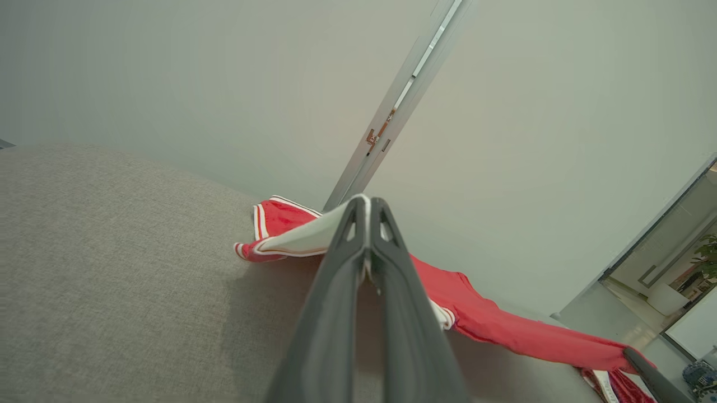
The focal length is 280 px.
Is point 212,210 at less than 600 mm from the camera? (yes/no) Yes
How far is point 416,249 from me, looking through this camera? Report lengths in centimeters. 83.7 cm
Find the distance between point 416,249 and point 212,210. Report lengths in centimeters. 63.8 cm
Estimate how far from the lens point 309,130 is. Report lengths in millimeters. 661 mm
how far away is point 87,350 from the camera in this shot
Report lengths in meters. 0.158 m
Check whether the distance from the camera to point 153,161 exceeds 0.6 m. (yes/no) No
